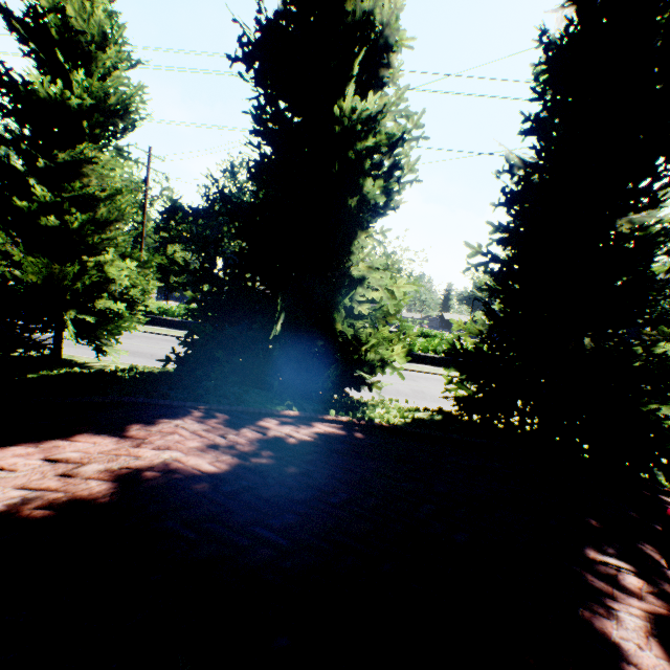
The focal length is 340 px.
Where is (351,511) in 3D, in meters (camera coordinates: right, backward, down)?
(0.14, -2.92, 1.54)

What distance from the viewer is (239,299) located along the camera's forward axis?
21.8 ft

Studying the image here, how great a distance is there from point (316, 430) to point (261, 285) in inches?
137

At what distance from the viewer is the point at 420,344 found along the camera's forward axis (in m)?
25.0

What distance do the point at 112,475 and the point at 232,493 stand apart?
3.18ft

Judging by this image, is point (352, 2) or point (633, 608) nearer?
point (633, 608)

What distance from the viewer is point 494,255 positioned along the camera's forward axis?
7270 millimetres

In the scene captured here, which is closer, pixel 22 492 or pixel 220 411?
pixel 22 492

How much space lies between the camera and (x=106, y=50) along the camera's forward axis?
7.31 m

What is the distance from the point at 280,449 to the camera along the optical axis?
3.86 metres

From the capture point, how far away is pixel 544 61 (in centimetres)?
673

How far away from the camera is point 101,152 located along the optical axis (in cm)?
812

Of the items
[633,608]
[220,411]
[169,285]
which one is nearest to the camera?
[633,608]

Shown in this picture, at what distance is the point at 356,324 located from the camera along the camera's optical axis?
6.52 meters

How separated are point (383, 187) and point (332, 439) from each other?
455 centimetres

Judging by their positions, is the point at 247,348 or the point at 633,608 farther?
the point at 247,348

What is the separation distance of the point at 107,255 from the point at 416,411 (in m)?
7.43

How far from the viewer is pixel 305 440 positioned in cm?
430

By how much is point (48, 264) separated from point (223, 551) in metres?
7.33

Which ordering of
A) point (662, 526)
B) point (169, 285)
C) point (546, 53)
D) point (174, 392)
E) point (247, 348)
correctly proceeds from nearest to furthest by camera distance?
point (662, 526), point (174, 392), point (247, 348), point (546, 53), point (169, 285)

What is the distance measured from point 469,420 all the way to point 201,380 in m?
5.09

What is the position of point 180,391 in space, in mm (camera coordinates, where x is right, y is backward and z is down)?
(-2449, -5312, 888)

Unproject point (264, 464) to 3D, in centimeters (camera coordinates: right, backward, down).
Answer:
(-72, -341, 132)
